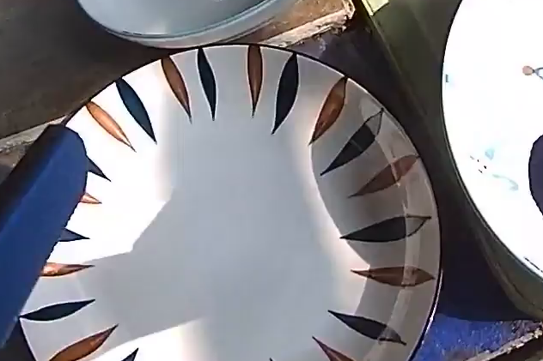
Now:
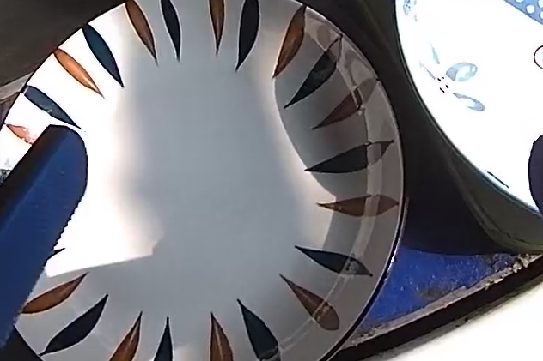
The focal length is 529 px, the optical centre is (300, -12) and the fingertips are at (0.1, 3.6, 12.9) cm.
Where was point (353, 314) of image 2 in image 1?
out of view
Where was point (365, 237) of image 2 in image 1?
[401, 308]
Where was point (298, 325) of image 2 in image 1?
out of view
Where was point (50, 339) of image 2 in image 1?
out of view
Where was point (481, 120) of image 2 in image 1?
[516, 200]
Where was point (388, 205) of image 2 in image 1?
[424, 278]
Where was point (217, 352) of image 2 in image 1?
out of view
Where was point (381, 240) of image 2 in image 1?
[417, 312]
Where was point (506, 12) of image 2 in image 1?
out of view
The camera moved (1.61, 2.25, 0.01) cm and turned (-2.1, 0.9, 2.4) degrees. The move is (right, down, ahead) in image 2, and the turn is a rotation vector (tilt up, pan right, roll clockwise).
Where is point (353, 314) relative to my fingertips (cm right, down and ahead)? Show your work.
In image 1: out of view, so can't triangulate
Depth by eye ≈ 15.4 cm
Right of the camera ≈ 1.8 cm
Down from the camera ≈ 11.1 cm
Offset = (right, down, depth) − fingertips = (1.8, 11.1, 15.4) − (0.1, 3.6, 12.9) = (1.7, 7.5, 2.5) cm
Between the fingers? no
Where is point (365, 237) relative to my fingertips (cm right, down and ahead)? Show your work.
In image 1: (401, 308)
Lens distortion: too large to triangulate
Depth by eye ≈ 18.1 cm
Right of the camera ≈ 2.4 cm
Down from the camera ≈ 9.3 cm
Offset = (right, down, depth) − fingertips = (2.4, 9.3, 18.1) − (0.1, 3.6, 12.9) = (2.3, 5.7, 5.2) cm
Between the fingers? no
